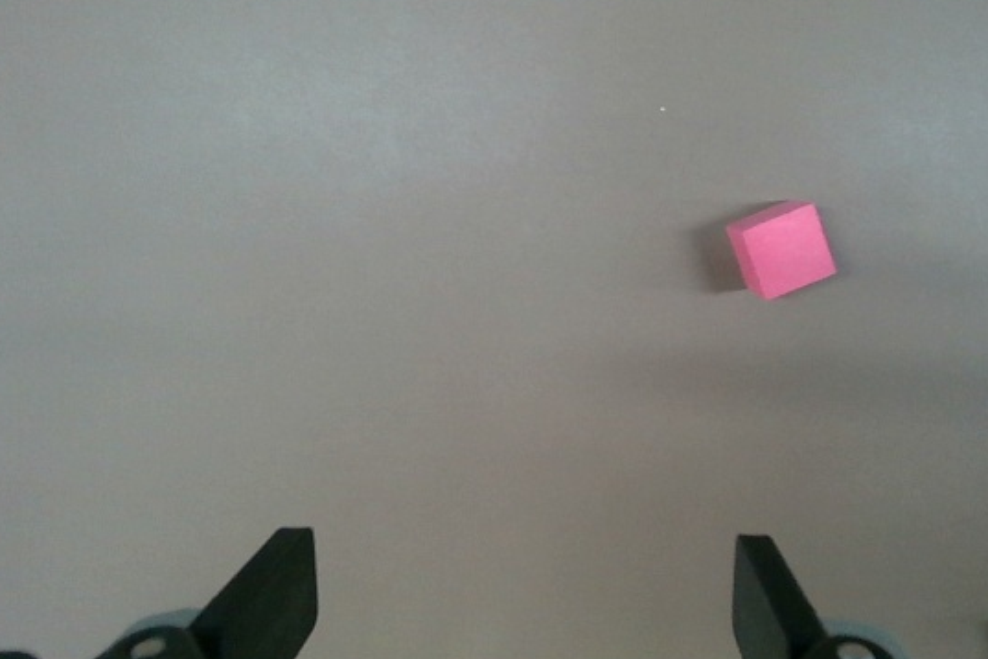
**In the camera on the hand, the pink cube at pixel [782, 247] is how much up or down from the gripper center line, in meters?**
0.072m up

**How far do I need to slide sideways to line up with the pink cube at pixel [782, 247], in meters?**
0.175m right

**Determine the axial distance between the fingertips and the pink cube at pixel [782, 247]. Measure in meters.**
0.399m

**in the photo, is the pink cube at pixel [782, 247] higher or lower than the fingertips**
higher

